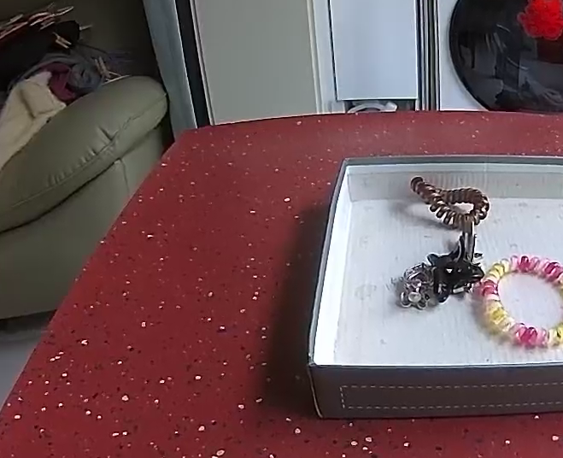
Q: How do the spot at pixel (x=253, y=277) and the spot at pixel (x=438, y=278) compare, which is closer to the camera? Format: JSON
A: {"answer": "spot at pixel (x=438, y=278)"}
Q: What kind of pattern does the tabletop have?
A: Small scattered speckles
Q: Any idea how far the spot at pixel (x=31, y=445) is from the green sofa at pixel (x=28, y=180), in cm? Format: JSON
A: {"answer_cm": 82.2}
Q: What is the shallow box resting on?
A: The shallow box is resting on a table.
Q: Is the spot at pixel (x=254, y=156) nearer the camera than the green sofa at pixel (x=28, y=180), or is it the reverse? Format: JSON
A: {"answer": "spot at pixel (x=254, y=156)"}
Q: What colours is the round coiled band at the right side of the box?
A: It is pink and yellow.
